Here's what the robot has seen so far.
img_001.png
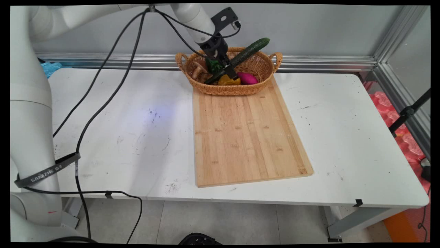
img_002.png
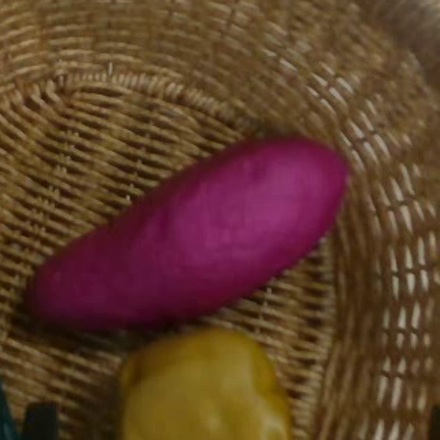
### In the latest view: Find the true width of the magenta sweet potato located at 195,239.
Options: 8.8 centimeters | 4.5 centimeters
4.5 centimeters

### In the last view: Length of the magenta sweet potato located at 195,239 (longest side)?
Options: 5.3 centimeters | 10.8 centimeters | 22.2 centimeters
10.8 centimeters

